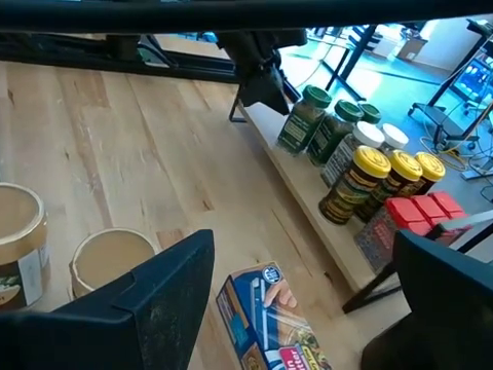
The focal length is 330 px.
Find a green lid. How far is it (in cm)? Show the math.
Pixel: (314, 94)
Opposite edges: (303, 90), (329, 103)
Span in the image = sqrt((329 - 303)^2 + (103 - 90)^2) = 29 px
Actual span ≈ 4.3 cm
Distance = focal length * actual span / span in the image = 330 * 4.3 / 29 = 48.9 cm
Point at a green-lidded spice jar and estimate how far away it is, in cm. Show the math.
Pixel: (307, 112)
Opposite edges: (286, 150), (321, 90)
Span in the image = sqrt((321 - 286)^2 + (150 - 90)^2) = 69 px
Actual span ≈ 11.0 cm
Distance = focal length * actual span / span in the image = 330 * 11.0 / 69 = 52.6 cm
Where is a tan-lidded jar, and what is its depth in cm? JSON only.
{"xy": [116, 248], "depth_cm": 25.2}
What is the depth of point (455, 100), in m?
3.637
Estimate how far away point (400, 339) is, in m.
0.346
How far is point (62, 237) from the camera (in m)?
0.351
